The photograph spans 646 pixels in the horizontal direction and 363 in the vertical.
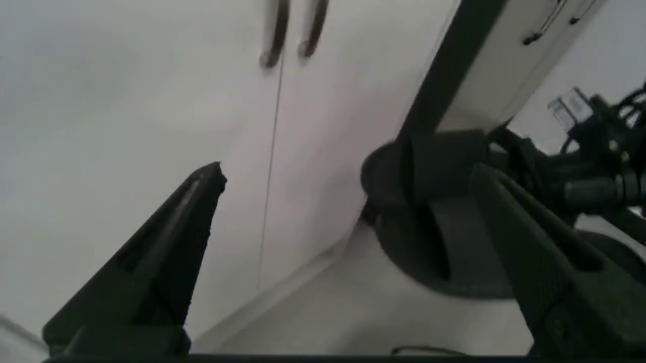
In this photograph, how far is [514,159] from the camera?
333 millimetres

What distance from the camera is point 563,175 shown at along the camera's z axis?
297 mm

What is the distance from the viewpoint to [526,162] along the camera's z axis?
0.318 metres

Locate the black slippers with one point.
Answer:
[443,211]

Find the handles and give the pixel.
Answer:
(282, 28)

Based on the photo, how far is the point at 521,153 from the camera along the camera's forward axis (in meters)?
0.326
